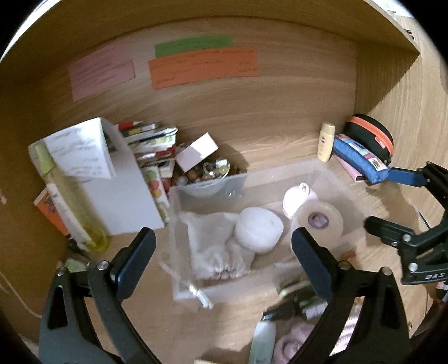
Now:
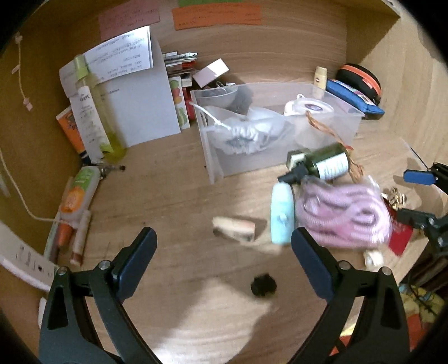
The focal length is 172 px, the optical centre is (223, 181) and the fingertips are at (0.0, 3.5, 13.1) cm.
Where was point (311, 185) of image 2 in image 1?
[295, 330]
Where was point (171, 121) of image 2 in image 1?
[152, 215]
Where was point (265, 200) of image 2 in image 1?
[248, 333]
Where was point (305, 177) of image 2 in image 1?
[291, 318]
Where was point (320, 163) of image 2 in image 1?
[308, 309]
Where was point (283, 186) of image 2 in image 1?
[266, 326]
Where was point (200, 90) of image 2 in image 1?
[181, 187]
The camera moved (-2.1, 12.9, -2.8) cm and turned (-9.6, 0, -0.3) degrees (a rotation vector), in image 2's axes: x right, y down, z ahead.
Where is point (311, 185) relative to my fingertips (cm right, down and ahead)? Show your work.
In image 1: (295, 330)
Lens distortion: too large to triangulate
Depth by eye ≈ 16.7 cm
Right of the camera ≈ 9.4 cm
Down from the camera ≈ 0.5 cm
From the fingertips = (right, down, depth) - fingertips = (9.4, 0.5, 16.7) - (0.0, 3.5, 13.1) = (9.4, -3.0, 3.6) cm
Would the fingertips close on that exact spot? no
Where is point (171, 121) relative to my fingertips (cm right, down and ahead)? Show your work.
In image 1: (152, 215)
Lens distortion: too large to triangulate
Depth by eye ≈ 30.7 cm
Right of the camera ≈ -10.0 cm
Down from the camera ≈ -11.5 cm
From the fingertips = (right, down, depth) - fingertips = (-10.0, -11.5, 30.7) - (0.0, 3.5, 13.1) = (-10.0, -15.0, 17.6) cm
Would the fingertips close on that exact spot? no
